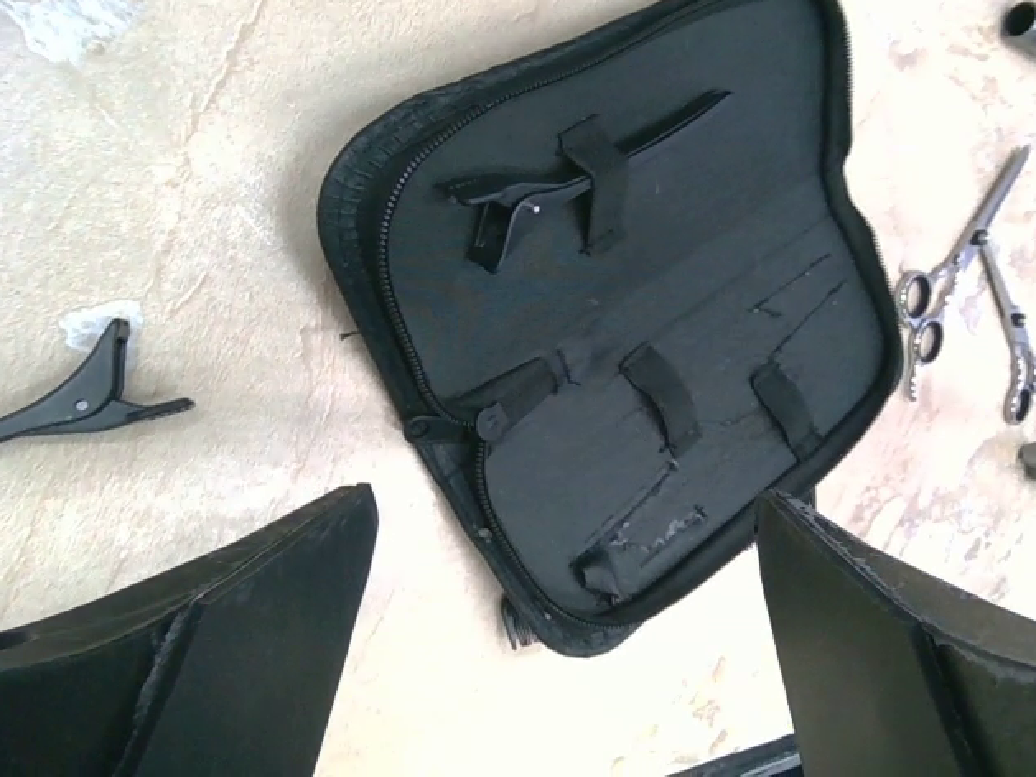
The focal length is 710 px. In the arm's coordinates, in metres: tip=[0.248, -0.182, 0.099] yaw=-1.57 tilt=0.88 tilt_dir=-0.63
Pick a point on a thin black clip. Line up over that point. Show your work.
Thin black clip: at (83, 407)
Where the gripper would land: (413, 430)
Gap right in the image: about -0.081 m
Gap up in the image: about 0.017 m
Image right, in the arm's axes = (cos(yaw), sin(yaw)) = (cos(-1.57), sin(-1.57)) = (0.001, -1.000)
Image up, in the arm's axes = (-sin(yaw), cos(yaw)) = (1.000, 0.001)
Move = gap right * image right + gap up * image up = -0.081 * (0.001, -1.000) + 0.017 * (1.000, 0.001) = (0.017, 0.081) m
New position = tip + move = (0.248, -0.182) + (0.017, 0.081) = (0.265, -0.101) m
Distance to move = sqrt(0.017^2 + 0.081^2) = 0.083 m
Lined up before the move (within 0.02 m)? 0.083 >= 0.02, so no
